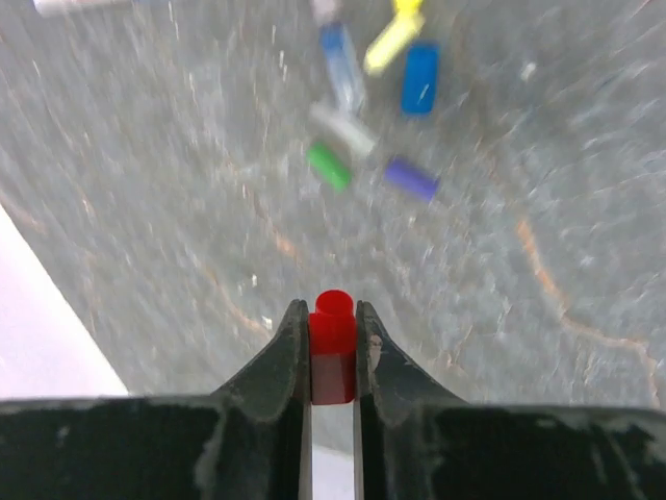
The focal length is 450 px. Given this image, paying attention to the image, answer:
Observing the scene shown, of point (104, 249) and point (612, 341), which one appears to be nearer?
point (612, 341)

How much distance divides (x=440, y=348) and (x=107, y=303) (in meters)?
0.39

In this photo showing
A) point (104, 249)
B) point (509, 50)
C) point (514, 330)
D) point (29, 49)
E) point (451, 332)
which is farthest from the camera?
point (104, 249)

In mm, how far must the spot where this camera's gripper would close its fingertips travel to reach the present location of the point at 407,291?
171

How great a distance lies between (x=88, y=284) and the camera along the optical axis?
51.3 centimetres

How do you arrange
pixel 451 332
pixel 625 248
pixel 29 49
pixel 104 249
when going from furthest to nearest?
1. pixel 104 249
2. pixel 29 49
3. pixel 451 332
4. pixel 625 248

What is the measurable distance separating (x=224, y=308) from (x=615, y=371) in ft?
1.03

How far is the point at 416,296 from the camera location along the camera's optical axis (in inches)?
12.22

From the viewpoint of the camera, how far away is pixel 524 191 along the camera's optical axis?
237 millimetres

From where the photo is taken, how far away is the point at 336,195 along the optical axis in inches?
11.52

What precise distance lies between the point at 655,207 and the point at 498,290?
0.10 meters

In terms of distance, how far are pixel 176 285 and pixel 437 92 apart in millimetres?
313

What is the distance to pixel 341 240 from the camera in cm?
31.2

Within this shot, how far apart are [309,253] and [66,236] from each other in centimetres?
29.9

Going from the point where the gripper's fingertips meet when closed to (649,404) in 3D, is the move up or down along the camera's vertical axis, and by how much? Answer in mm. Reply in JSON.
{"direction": "down", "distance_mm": 78}

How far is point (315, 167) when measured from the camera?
11.29 inches

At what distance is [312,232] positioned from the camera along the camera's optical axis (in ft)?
1.05

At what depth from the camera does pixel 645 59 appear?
0.18 m

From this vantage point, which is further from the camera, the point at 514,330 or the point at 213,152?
the point at 213,152

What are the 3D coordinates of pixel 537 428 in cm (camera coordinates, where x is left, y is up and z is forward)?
(-1.5, -1.3, 3.2)

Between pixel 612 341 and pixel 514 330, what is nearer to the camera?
pixel 612 341

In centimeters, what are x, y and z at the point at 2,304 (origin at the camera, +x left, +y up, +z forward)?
(38.8, -6.4, 53.2)

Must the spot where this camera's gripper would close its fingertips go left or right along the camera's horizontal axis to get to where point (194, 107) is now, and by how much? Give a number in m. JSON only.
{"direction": "left", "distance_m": 0.094}

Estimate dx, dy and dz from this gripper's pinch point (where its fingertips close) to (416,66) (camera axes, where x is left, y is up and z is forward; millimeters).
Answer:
(-39, 107, 66)

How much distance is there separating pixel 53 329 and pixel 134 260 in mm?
238

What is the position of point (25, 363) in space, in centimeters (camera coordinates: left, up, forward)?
(37.9, -13.9, 55.6)

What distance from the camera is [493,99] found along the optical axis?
21.8cm
